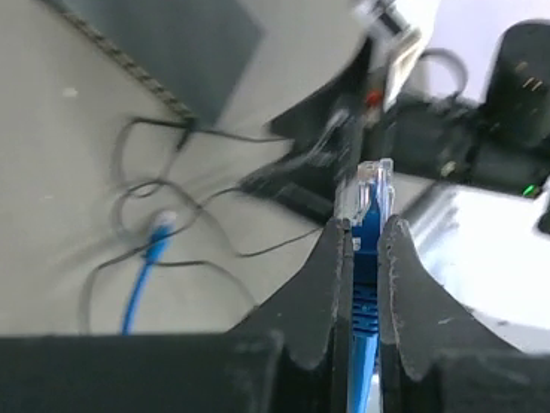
Q: Depth to the surface at (194, 127), please.
A: about 47.6 cm
Q: The surface at (194, 243) or the surface at (418, 301): which one is farther away from the camera?
A: the surface at (194, 243)
Q: What's the range from the camera to the surface at (40, 263)?
A: about 40.8 cm
Q: How far is the surface at (428, 237) from me, looking through this camera?
A: about 87.1 cm
Q: I'd like to know the distance between the surface at (119, 166) and the surface at (418, 301).
A: about 37.7 cm
